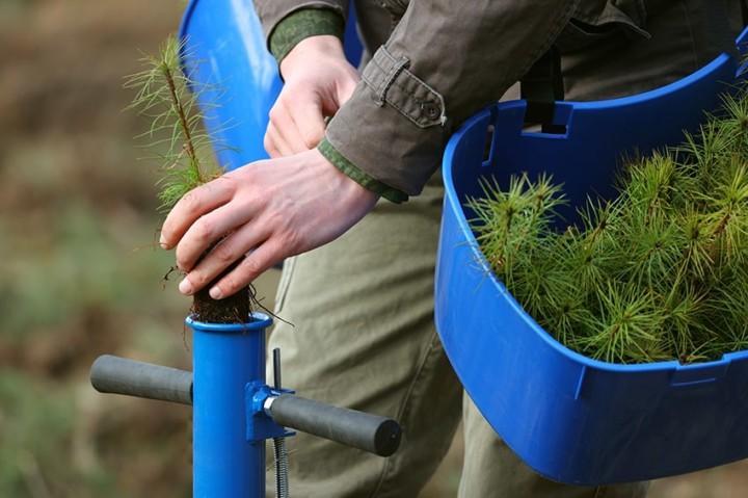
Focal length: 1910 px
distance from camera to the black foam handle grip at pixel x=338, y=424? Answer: 1.37 meters
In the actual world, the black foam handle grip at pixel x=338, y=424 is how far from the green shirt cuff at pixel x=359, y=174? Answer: 0.20 meters
